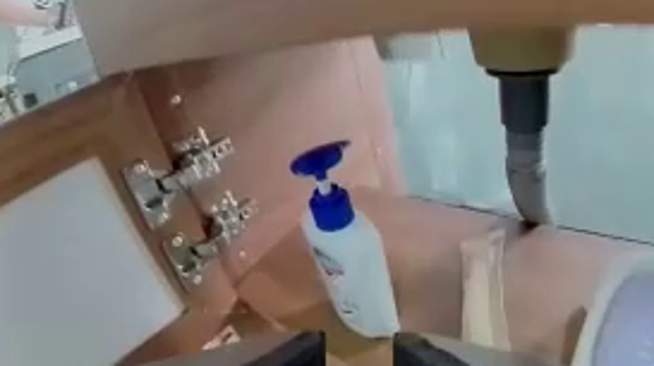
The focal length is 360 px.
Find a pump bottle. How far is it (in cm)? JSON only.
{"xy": [348, 252], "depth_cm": 25.2}
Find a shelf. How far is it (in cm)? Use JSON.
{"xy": [418, 238], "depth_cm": 39.7}
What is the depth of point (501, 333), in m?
0.269
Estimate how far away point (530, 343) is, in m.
0.257
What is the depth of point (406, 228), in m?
0.415
